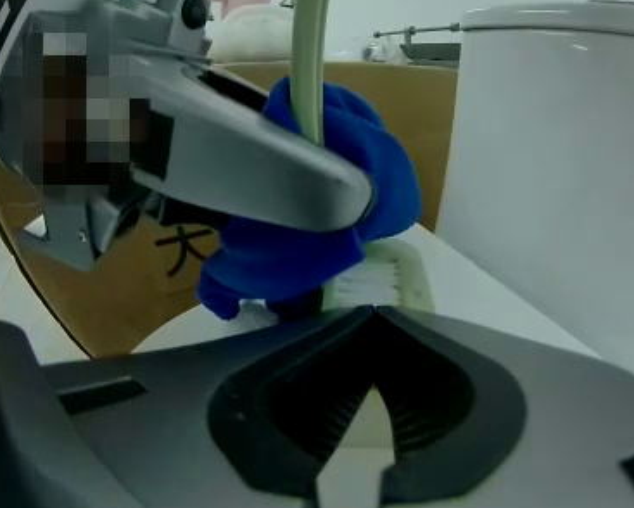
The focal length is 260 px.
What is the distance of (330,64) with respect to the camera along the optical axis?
0.279 meters

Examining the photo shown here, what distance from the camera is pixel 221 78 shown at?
0.114 meters

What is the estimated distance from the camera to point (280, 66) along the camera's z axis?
266 mm

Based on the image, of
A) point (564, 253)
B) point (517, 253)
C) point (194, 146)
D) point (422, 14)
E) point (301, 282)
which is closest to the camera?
point (194, 146)

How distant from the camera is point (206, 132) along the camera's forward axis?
66mm

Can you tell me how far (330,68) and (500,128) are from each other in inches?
9.03

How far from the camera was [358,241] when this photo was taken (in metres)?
0.101

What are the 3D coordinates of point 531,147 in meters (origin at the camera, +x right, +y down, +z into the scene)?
(0.216, -0.097, 0.190)

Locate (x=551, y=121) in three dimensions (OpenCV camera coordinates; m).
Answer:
(0.220, -0.113, 0.158)

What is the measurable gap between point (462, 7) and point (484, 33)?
0.340 metres

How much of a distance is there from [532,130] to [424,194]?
0.963 feet

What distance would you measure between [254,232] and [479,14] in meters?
0.325

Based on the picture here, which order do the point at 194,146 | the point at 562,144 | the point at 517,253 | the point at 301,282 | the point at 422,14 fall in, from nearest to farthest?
the point at 194,146 → the point at 301,282 → the point at 562,144 → the point at 517,253 → the point at 422,14

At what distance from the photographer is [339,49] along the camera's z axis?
0.497 m

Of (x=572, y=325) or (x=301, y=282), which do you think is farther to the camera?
(x=572, y=325)

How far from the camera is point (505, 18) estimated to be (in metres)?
0.145

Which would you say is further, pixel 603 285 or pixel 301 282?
pixel 603 285

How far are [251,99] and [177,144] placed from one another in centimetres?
7.4

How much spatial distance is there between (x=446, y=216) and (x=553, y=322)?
199mm

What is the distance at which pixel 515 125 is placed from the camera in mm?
195

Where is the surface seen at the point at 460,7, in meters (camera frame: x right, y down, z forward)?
(0.294, -0.519, 0.334)

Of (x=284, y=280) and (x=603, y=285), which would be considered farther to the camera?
(x=603, y=285)

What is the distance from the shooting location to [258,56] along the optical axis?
0.269 metres
